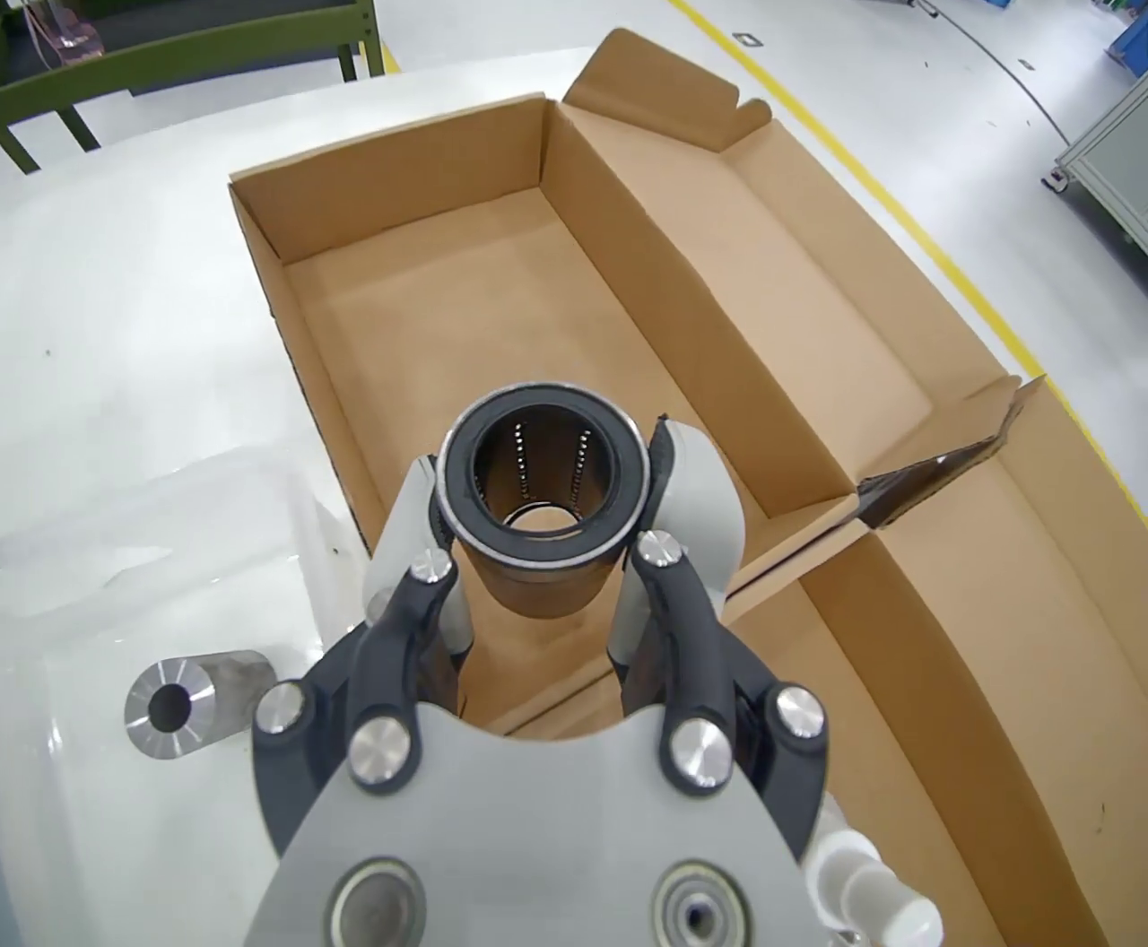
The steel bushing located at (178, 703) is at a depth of 6.4 in.
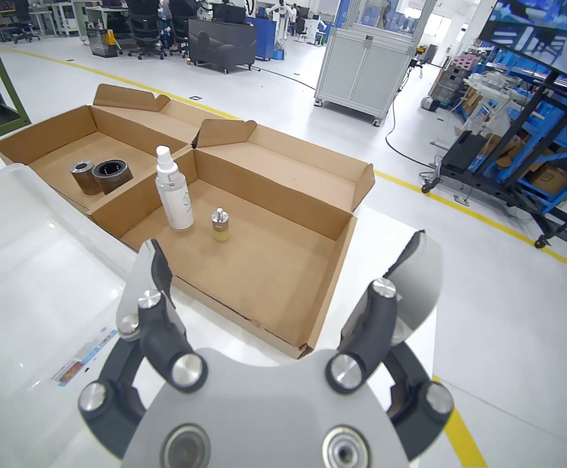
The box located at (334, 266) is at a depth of 10.9 in.
